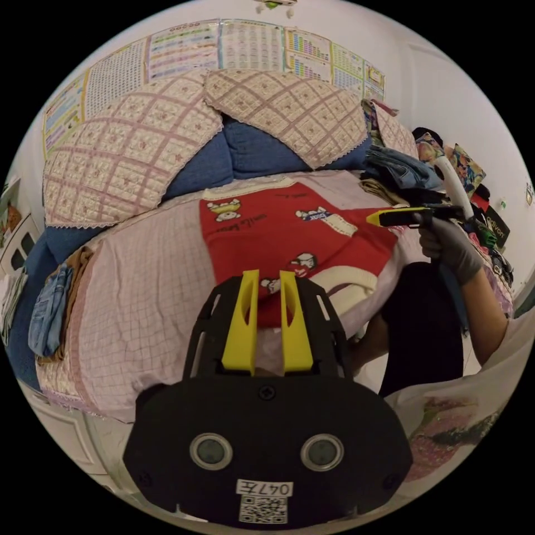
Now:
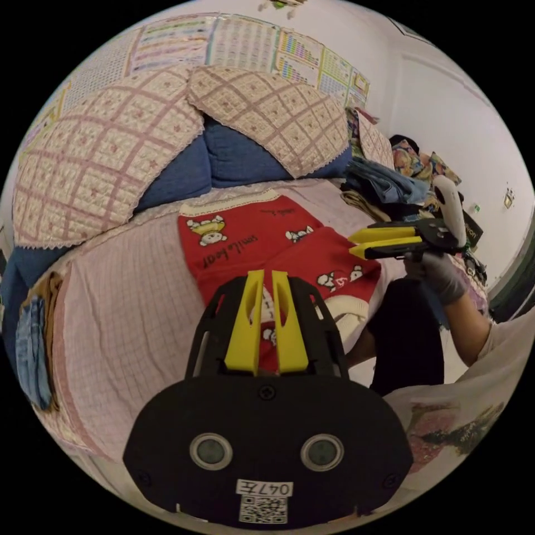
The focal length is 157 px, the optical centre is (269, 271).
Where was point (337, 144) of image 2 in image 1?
[355, 135]
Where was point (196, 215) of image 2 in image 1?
[216, 199]
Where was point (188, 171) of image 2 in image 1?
[211, 164]
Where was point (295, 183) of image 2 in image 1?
[313, 173]
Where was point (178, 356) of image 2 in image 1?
[180, 306]
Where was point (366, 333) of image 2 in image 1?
[379, 320]
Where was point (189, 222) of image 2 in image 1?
[209, 204]
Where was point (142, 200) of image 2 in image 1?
[169, 188]
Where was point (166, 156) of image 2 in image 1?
[190, 151]
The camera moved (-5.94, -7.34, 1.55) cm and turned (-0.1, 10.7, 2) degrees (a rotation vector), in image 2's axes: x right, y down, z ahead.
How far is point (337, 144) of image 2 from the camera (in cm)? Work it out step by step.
In image 1: (355, 135)
Lens distortion: too large to triangulate
Estimated depth ≈ 79.1 cm
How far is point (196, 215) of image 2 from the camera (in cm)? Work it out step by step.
In image 1: (216, 199)
Lens distortion: too large to triangulate
Estimated depth ≈ 46.7 cm
